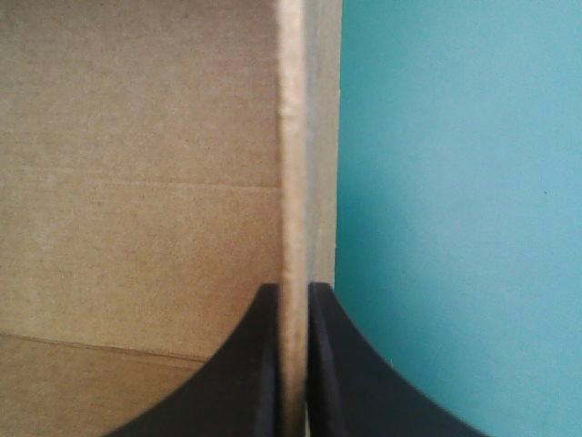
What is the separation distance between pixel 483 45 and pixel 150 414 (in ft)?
1.174

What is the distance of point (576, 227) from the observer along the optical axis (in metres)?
0.302

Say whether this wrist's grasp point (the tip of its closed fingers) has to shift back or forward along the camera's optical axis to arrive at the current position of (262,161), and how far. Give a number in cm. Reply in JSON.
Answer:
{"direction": "forward", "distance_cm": 6.1}

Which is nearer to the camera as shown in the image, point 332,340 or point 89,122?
point 332,340

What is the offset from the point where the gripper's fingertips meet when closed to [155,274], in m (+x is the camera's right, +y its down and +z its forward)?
(-0.059, 0.001, 0.070)

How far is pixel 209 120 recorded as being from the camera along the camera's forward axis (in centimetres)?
18.3

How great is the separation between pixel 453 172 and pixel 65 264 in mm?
259

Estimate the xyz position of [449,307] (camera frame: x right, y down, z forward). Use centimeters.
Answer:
(11.0, 7.6, 31.3)

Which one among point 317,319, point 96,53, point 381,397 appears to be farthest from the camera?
point 96,53

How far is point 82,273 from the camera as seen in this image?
0.195 metres

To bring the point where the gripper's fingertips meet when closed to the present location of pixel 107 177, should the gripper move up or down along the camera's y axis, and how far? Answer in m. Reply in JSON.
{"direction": "up", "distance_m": 0.041}

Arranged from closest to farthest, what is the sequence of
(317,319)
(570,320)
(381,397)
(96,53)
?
(381,397), (317,319), (96,53), (570,320)

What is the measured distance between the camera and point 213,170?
185 mm

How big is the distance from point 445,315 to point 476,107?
15.3cm

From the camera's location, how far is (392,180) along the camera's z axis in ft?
1.122

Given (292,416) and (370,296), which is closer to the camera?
(292,416)

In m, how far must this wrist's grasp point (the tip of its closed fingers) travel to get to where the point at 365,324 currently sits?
0.219

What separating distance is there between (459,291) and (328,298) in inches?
9.27

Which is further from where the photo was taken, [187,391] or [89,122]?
[89,122]

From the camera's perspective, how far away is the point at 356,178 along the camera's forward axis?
0.350 m

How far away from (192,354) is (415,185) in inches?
8.25

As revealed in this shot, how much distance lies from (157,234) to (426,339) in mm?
211

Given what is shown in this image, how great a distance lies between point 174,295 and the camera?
193mm

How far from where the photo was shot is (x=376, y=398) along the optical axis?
0.070 metres

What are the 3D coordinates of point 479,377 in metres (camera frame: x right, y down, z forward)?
(0.125, 0.118, 0.299)

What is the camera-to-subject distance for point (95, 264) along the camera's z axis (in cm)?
19.4

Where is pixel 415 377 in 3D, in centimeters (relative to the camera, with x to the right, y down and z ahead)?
(8.5, 12.3, 30.9)
